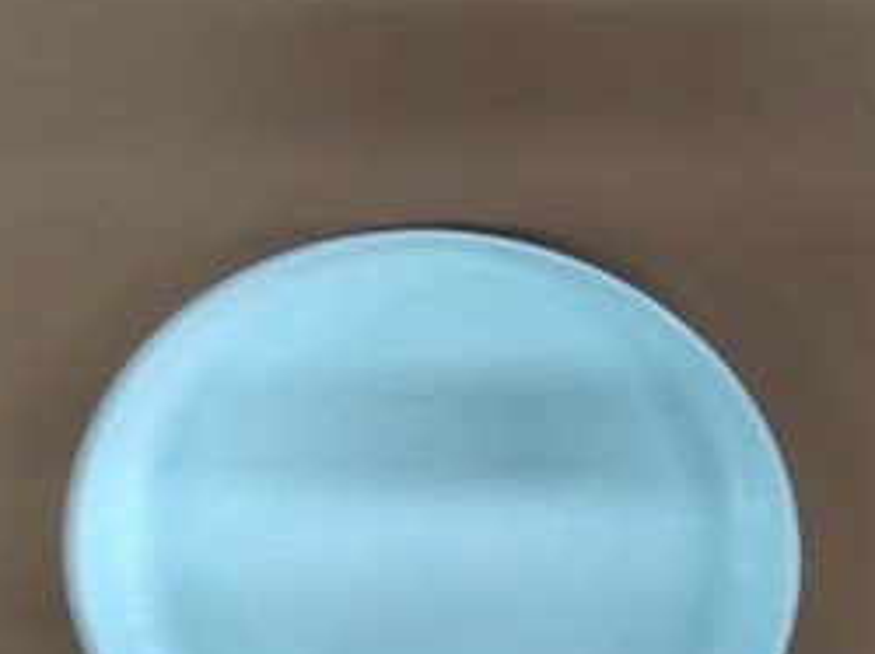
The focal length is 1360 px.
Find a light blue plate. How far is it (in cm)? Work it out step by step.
Position in the image: (435, 519)
Edge pixels: (68, 552), (796, 552)
Span in the image = 796 - 68 = 728 px
Actual span ~ 18.0 cm
Distance = focal length * actual span / span in the image = 1360 * 18.0 / 728 = 33.6 cm
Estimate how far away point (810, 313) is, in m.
0.328
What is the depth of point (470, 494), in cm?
34.0
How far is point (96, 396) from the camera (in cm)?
34.2
